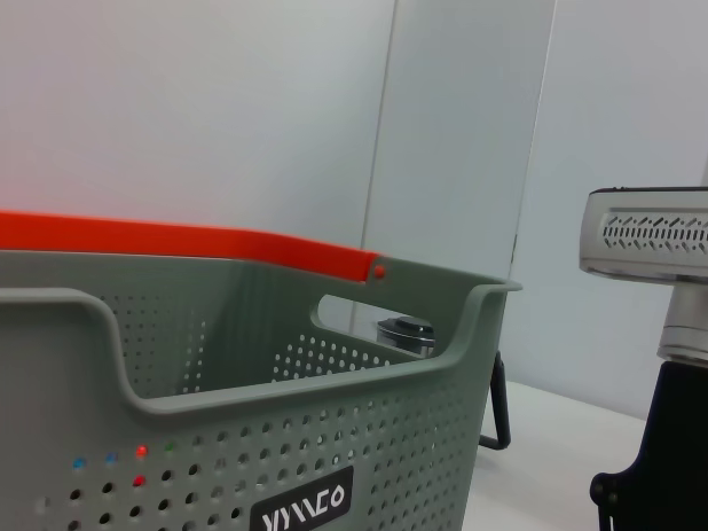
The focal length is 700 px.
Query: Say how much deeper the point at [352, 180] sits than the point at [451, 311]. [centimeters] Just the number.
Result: 23.2
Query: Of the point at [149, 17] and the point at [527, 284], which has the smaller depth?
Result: point at [149, 17]
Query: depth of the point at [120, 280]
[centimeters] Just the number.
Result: 47.9
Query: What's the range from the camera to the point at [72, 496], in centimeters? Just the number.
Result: 21.0
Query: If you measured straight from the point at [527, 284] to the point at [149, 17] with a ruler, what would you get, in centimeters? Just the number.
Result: 66.5
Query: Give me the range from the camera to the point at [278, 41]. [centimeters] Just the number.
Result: 57.0
